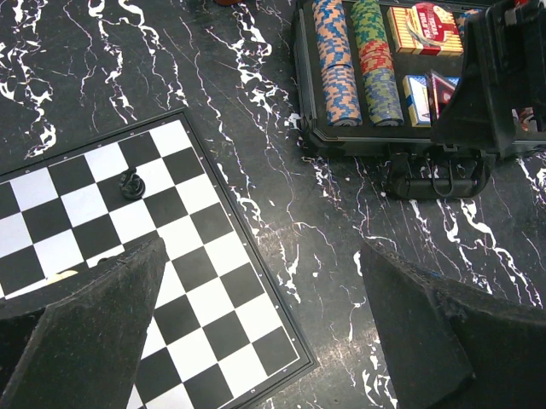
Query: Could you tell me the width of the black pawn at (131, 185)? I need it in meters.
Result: 0.023 meters
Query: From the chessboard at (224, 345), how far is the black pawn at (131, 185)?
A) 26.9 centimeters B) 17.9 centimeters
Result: B)
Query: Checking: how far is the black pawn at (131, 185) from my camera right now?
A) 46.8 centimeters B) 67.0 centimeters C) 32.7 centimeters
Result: C)
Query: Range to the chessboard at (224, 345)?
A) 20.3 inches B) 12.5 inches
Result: B)
